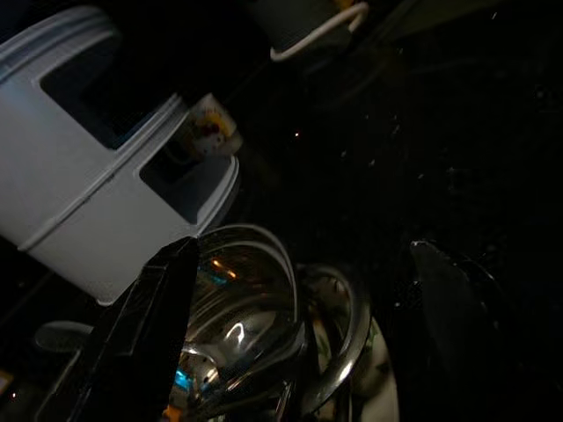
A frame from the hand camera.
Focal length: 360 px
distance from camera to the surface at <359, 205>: 262 millimeters
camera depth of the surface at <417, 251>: 105 millimeters
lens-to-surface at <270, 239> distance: 193 millimeters
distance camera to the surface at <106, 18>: 348 millimeters
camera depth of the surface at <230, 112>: 571 millimeters
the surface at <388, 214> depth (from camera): 235 millimeters
